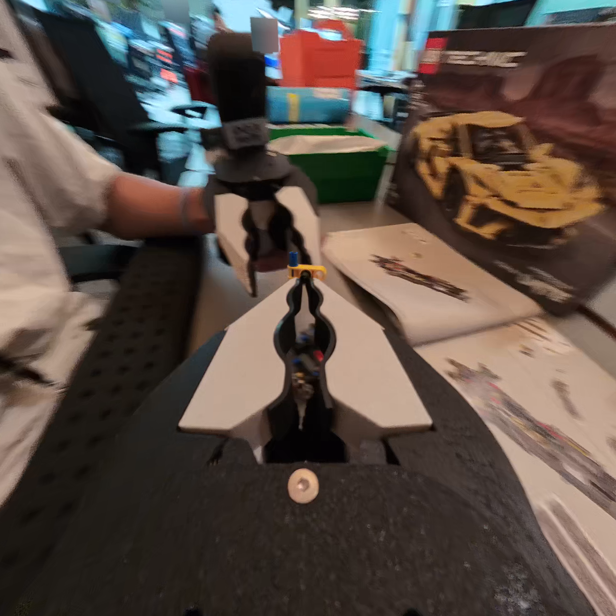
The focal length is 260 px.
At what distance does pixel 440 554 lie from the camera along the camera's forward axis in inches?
1.63

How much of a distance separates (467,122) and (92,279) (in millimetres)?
621

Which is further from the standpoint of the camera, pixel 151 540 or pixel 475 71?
pixel 475 71

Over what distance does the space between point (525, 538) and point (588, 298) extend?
0.429 meters

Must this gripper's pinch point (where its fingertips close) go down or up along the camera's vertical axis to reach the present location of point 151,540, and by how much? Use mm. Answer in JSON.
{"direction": "down", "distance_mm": 54}

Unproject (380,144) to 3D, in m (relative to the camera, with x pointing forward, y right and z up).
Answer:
(0.506, 0.142, 0.319)

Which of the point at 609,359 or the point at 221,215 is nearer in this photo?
the point at 221,215

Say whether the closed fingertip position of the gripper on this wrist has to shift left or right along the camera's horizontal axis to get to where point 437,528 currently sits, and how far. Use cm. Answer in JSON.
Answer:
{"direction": "right", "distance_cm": 2.3}

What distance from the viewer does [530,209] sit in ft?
1.082

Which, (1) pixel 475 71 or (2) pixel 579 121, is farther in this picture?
(1) pixel 475 71

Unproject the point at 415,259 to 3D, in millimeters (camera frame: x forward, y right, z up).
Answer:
(421, 176, 80)

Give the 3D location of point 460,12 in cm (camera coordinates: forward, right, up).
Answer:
(122.0, 72.0, 139.2)

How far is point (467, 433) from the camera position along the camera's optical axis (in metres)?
0.062

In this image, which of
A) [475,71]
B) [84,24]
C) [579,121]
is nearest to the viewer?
[579,121]

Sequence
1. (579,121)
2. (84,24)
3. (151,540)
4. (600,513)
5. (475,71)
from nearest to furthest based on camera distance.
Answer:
(151,540) → (600,513) → (579,121) → (475,71) → (84,24)

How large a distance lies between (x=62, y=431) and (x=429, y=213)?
1.853 ft

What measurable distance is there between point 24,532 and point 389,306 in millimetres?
345

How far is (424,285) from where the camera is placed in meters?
0.362

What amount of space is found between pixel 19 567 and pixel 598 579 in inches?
14.05

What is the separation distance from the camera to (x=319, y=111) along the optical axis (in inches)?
43.08

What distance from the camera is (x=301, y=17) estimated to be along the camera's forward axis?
464.7cm

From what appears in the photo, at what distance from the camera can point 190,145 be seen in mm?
1452

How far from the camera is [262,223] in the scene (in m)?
0.255

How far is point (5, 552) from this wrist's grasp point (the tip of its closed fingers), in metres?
0.246

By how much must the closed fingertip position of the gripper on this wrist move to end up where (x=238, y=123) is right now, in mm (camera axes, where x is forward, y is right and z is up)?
(71, -59, 144)

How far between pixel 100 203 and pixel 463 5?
6.012ft

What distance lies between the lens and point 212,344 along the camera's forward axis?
8.9 centimetres
